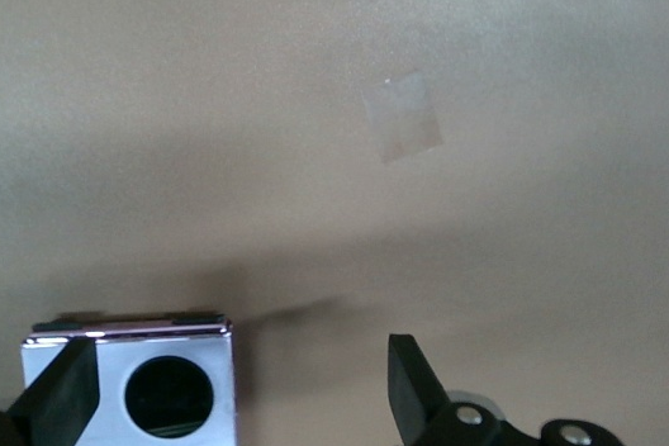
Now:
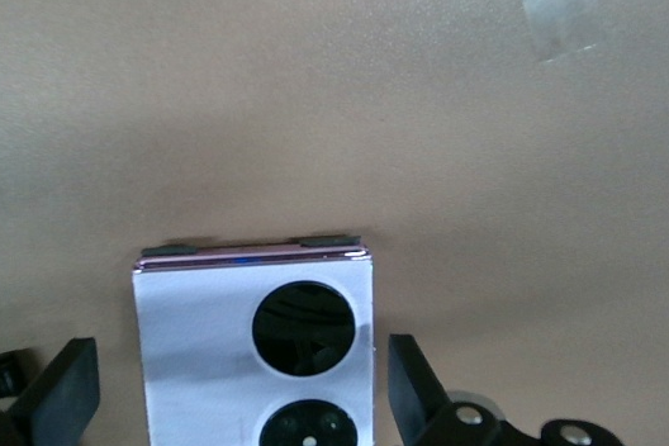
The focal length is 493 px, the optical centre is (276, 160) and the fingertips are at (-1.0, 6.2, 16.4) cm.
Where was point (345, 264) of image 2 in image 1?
[205, 340]
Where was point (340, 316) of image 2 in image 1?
[199, 387]
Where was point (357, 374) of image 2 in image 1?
[219, 437]
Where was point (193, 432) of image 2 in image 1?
out of view
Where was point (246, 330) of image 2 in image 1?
[119, 398]
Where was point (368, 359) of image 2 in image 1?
[228, 423]
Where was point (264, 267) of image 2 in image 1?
[135, 343]
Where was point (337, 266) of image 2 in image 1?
[198, 343]
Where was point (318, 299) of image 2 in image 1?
[179, 373]
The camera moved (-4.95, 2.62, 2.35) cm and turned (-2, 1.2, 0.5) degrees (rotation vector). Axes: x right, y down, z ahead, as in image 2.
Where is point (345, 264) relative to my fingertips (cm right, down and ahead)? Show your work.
Match in image 1: (205, 340)
Lens distortion: small
Corrected for the turn = (205, 340) rotated by (2, -1.2, -0.5) degrees = (197, 322)
Parallax in x = 197 - 345 = -148 px
Pixels from centre = 197 - 276 = -79 px
Depth = (focal length * move right - pixels from centre * move ahead) / parallax = (493 * (-4.95) - (-79) * 2.35) / (-148) = (-2440.35 - (-185.65)) / (-148) = -2254.7 / (-148) = 15.2 cm
Right of the camera = (x - centre x) * depth / focal length = (345 - 276) * 15.2 / 493 = 2.1 cm
Down from the camera = (y - centre y) * depth / focal length = (264 - 160) * 15.2 / 493 = 3.2 cm
Offset = (right, down, depth) - fingertips = (2.1, 3.2, 15.2) - (-1.0, 6.2, 16.4) = (3.1, -3.0, -1.2) cm
Between the fingers? no
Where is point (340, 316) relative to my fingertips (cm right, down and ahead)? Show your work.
Match in image 1: (199, 387)
Lens distortion: small
Corrected for the turn = (199, 387) rotated by (2, -1.2, -0.5) degrees = (192, 368)
Parallax in x = 192 - 340 = -148 px
Pixels from centre = 192 - 276 = -84 px
Depth = (focal length * move right - pixels from centre * move ahead) / parallax = (493 * (-4.95) - (-84) * 2.35) / (-148) = (-2440.35 - (-197.4)) / (-148) = -2242.95 / (-148) = 15.2 cm
Right of the camera = (x - centre x) * depth / focal length = (340 - 276) * 15.2 / 493 = 2.0 cm
Down from the camera = (y - centre y) * depth / focal length = (316 - 160) * 15.2 / 493 = 4.8 cm
Offset = (right, down, depth) - fingertips = (2.0, 4.8, 15.2) - (-1.0, 6.2, 16.4) = (3.0, -1.4, -1.2) cm
Between the fingers? maybe
